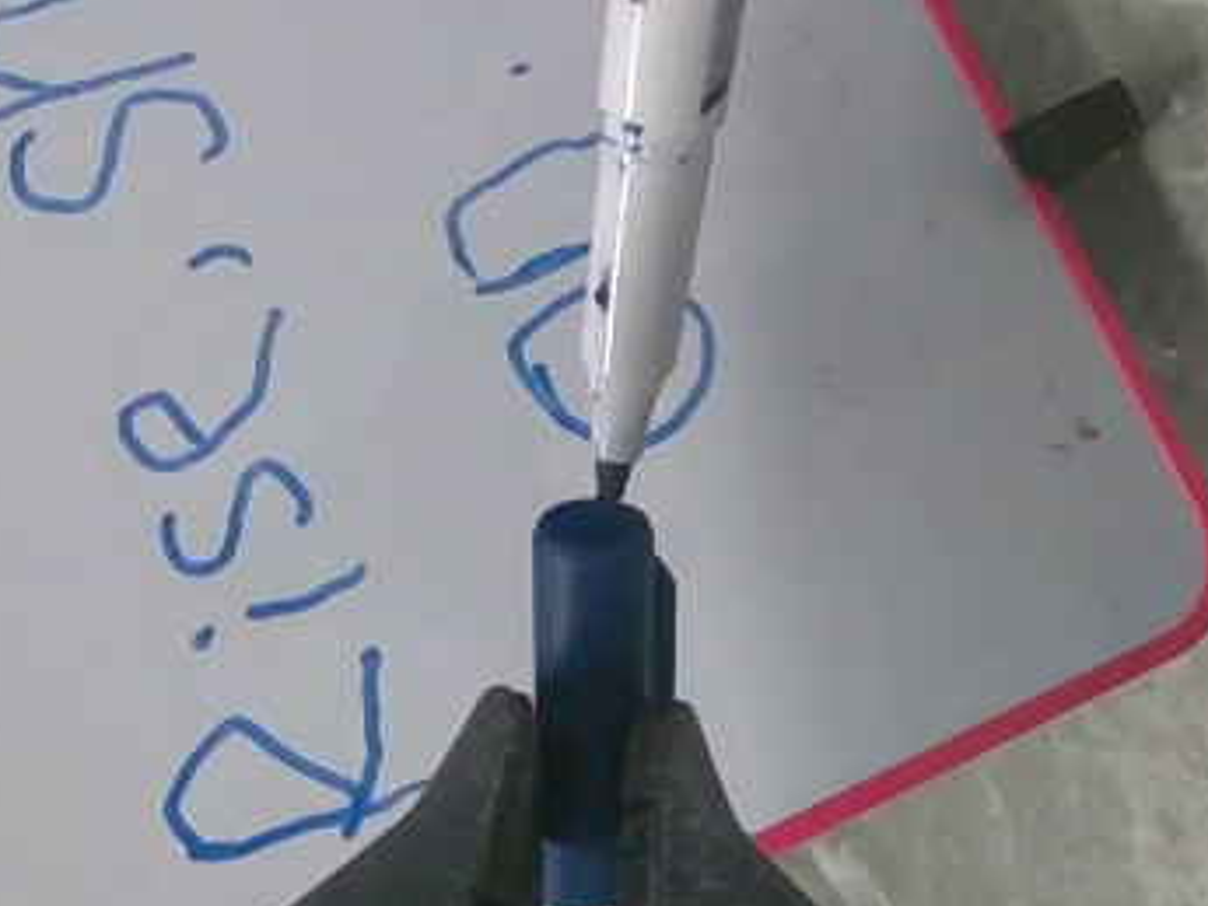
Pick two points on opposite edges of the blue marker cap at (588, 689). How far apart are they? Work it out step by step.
Actual size ≈ 1.3 cm
Opposite edges: (533, 689), (670, 689)
Apparent size = 670 - 533 = 137 px
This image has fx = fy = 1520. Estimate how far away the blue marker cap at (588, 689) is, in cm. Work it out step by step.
Distance = focal length · actual size / apparent size = 1520 · 1.3 / 137 = 14.4 cm
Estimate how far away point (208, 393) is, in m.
0.308
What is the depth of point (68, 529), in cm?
29.8
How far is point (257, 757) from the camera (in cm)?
29.4
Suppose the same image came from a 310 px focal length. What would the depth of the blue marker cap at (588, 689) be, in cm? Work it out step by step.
Distance = focal length · actual size / apparent size = 310 · 1.3 / 137 = 2.9 cm
